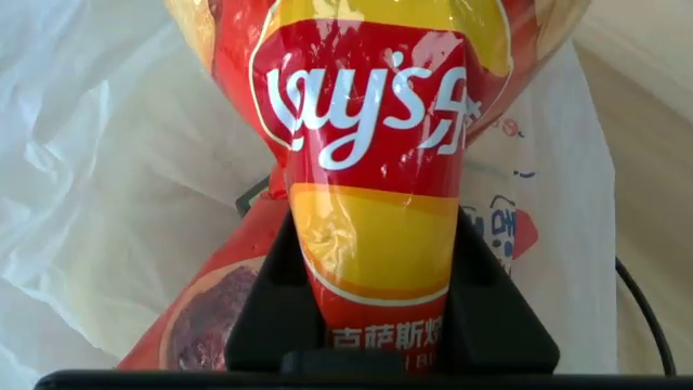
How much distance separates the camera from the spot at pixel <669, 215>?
Approximately 0.279 m.

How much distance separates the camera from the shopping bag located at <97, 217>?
Approximately 0.209 m.

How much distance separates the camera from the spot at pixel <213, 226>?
Approximately 0.217 m.

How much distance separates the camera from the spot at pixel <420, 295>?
Approximately 0.070 m.

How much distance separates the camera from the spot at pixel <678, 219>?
Approximately 0.278 m.

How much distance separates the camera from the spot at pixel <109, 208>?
Approximately 0.210 m.

